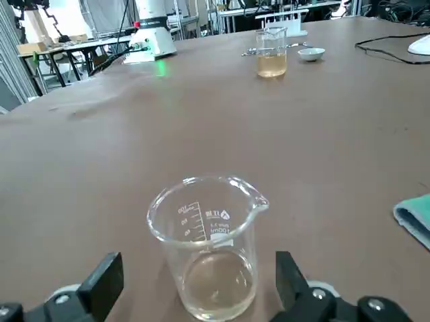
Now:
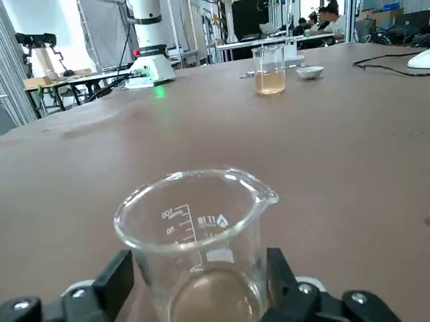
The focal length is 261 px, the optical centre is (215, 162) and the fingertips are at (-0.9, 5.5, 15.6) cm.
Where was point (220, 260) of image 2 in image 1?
[223, 245]
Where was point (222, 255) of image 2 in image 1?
[225, 242]
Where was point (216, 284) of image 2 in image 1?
[219, 262]
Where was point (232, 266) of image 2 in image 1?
[232, 249]
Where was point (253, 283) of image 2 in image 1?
[249, 262]
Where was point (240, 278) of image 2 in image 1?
[238, 257]
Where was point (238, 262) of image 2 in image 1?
[237, 245]
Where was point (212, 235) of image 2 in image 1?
[217, 226]
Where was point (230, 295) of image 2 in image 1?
[230, 271]
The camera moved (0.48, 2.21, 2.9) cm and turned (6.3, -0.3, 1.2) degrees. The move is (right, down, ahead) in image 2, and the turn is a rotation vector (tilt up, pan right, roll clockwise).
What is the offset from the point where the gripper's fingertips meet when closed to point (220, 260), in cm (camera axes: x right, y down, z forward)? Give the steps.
Match in image 1: (223, 245)
Lens distortion: small
With the camera's turn undone = (223, 245) rotated by (-6.3, 0.3, -1.2) degrees = (227, 278)
Parallax in y = 278 - 260 = 18 px
Pixels from centre = 278 - 162 = 116 px
Depth = (focal length · move down - pixels from centre · move ahead) / parallax = (261 · 2.21 - 116 · 2.9) / 18 = (576.81 - 336.4) / 18 = 240.41 / 18 = 13.4 cm
Right of the camera = (x - centre x) · depth / focal length = (220 - 215) · 13.4 / 261 = 0.3 cm
Down from the camera = (y - centre y) · depth / focal length = (260 - 162) · 13.4 / 261 = 5.0 cm
Offset = (right, down, depth) - fingertips = (0.3, 5.0, 13.4) - (-0.9, 5.5, 15.6) = (1.2, -0.5, -2.2) cm
If I closed now, would that point be between the fingertips? yes
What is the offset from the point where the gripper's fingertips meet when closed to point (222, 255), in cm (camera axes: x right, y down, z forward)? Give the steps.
Match in image 1: (225, 242)
Lens distortion: small
With the camera's turn undone = (225, 242) rotated by (-6.3, 0.3, -1.2) degrees = (229, 274)
Parallax in y = 274 - 255 = 19 px
Pixels from centre = 274 - 162 = 112 px
Depth = (focal length · move down - pixels from centre · move ahead) / parallax = (261 · 2.21 - 112 · 2.9) / 19 = (576.81 - 324.8) / 19 = 252.01 / 19 = 13.3 cm
Right of the camera = (x - centre x) · depth / focal length = (222 - 215) · 13.3 / 261 = 0.4 cm
Down from the camera = (y - centre y) · depth / focal length = (255 - 162) · 13.3 / 261 = 4.7 cm
Offset = (right, down, depth) - fingertips = (0.4, 4.7, 13.3) - (-0.9, 5.5, 15.6) = (1.3, -0.8, -2.3) cm
If I closed now, would that point be between the fingertips? yes
